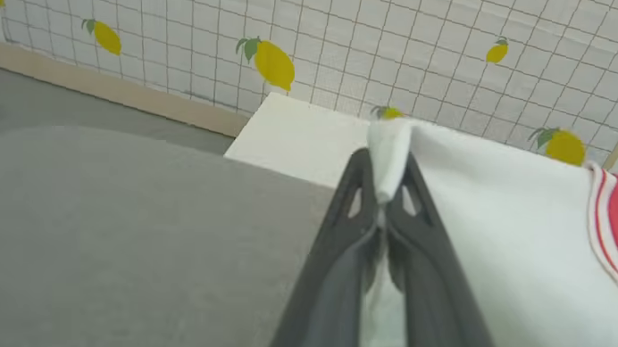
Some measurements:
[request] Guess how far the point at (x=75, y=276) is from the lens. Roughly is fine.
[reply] 27 cm.
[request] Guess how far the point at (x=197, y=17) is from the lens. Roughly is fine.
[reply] 80 cm.
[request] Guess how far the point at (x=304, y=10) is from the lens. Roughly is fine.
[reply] 74 cm.
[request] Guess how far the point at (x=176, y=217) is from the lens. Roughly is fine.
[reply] 32 cm.
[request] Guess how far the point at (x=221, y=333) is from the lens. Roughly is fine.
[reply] 25 cm.
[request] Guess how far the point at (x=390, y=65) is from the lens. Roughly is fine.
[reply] 76 cm.
